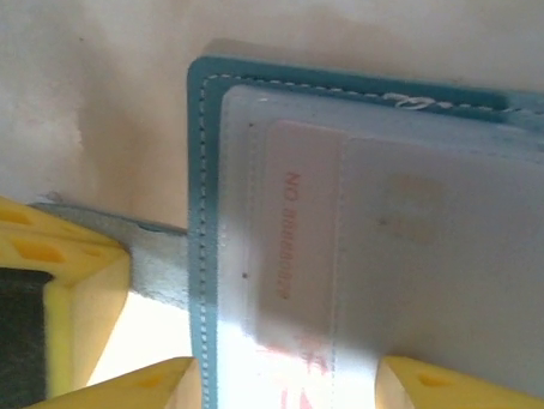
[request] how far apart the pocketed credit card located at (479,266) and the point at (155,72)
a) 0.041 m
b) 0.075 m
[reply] b) 0.075 m
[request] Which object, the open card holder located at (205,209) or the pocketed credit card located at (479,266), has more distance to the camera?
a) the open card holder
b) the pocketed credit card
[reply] a) the open card holder
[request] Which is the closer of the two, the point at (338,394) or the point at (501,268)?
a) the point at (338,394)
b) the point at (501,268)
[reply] b) the point at (501,268)
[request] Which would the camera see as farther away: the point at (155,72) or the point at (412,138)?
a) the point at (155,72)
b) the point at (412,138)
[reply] a) the point at (155,72)
